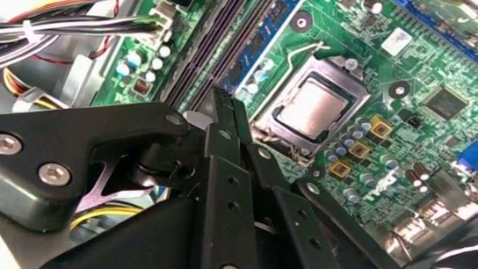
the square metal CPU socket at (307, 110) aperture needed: 6.0 centimeters.
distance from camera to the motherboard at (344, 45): 19.6 centimeters.
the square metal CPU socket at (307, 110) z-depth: 21.2 centimeters.
